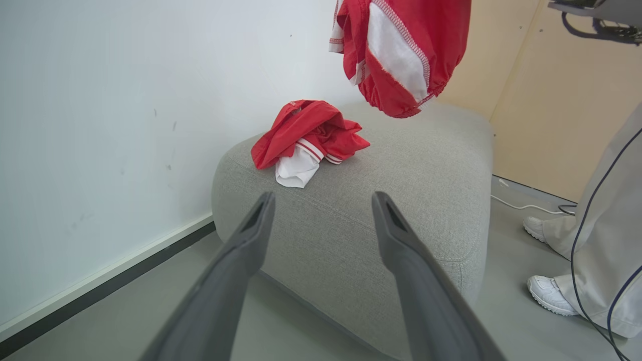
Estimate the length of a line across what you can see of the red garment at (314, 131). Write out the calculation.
Physical size ≈ 17.8 cm
Edge pixels: (262, 135), (361, 129)
Size in the image = √((361 − 262)² + (135 − 129)²) = 99 px
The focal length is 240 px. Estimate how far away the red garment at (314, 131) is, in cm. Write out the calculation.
Distance = focal length × physical size / size in the image = 240 × 17.8 / 99 = 43.2 cm
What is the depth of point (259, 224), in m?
0.09
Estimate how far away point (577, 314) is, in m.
0.63
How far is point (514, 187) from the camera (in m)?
1.30
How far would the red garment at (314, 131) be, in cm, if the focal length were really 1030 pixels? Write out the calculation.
Distance = focal length × physical size / size in the image = 1030 × 17.8 / 99 = 185.2 cm
